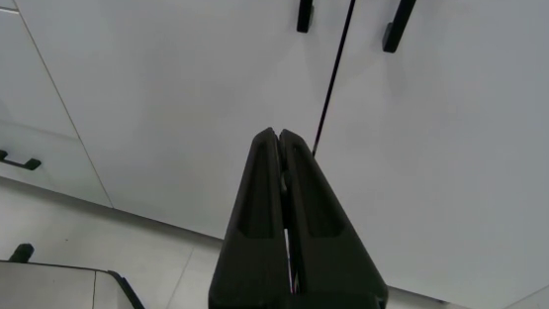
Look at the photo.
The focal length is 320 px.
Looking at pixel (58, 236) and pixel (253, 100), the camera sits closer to pixel (253, 100).
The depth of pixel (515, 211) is 42 cm.
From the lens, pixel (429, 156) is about 39 cm away.
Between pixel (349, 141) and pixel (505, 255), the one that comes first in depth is pixel (349, 141).
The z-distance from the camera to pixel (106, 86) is 43 cm.
